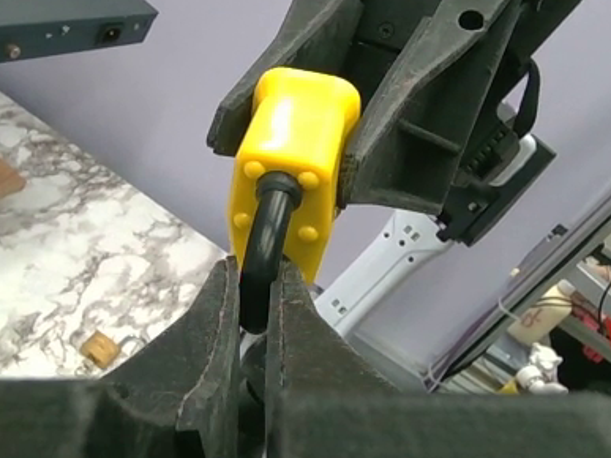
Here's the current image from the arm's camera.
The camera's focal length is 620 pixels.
depth to the point at (x=150, y=11) (mm) = 661
the point at (x=365, y=95) camera distance (mm) = 225
nearest pick (the point at (x=602, y=370), the point at (x=493, y=244)) = point at (x=493, y=244)
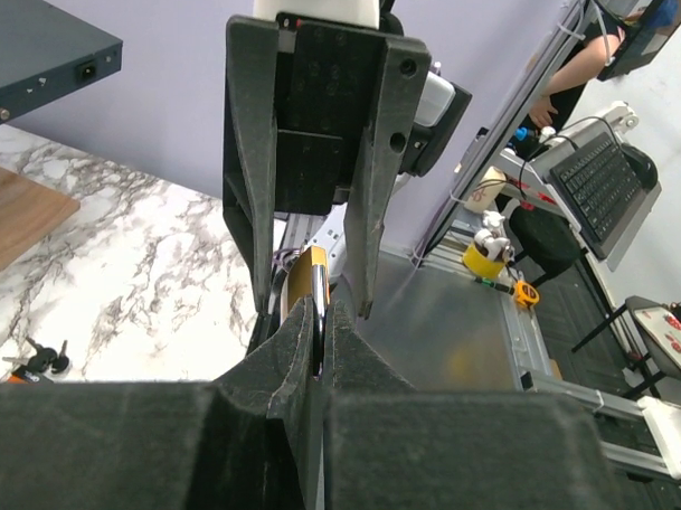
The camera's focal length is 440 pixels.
depth to the point at (x=244, y=55) (mm) = 179
the point at (x=651, y=124) camera distance (mm) = 2596
nearest pick (the point at (x=355, y=483), the point at (x=400, y=57)) = point at (x=355, y=483)
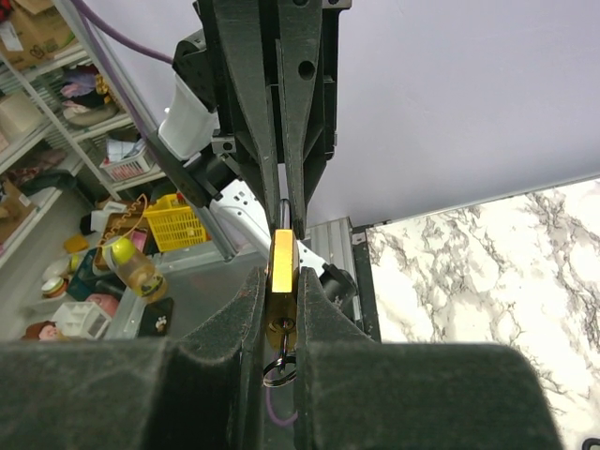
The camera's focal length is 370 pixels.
depth to the point at (x=584, y=150) (mm) = 737
the point at (x=513, y=310) camera distance (mm) = 579
nearest pick (the point at (x=52, y=225), the point at (x=228, y=419)) = point at (x=228, y=419)
